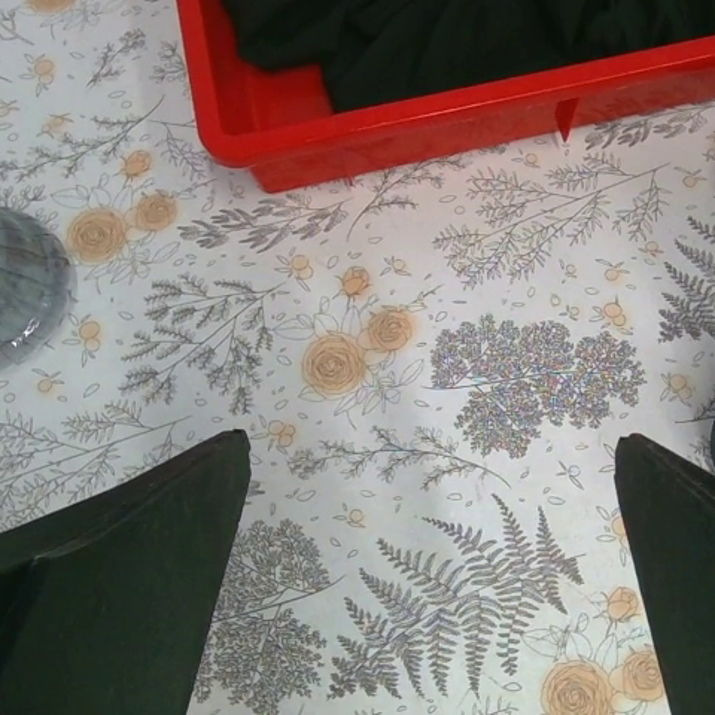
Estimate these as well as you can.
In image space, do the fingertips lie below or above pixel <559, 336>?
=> below
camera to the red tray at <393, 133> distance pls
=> 0.360m
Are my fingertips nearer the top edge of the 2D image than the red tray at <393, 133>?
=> no
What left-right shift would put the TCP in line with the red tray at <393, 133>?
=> left: 0.026m
